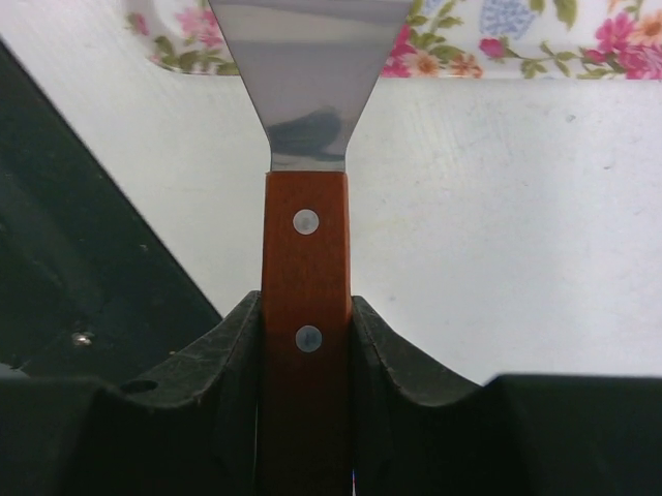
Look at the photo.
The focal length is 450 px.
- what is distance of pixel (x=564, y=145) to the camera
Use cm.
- 22 cm
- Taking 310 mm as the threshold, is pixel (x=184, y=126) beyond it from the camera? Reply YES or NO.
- NO
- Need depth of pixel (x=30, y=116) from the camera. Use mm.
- 186 mm
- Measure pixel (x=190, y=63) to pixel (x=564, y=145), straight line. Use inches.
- 7 in
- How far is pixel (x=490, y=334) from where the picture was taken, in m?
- 0.29 m
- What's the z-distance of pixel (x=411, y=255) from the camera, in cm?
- 25 cm
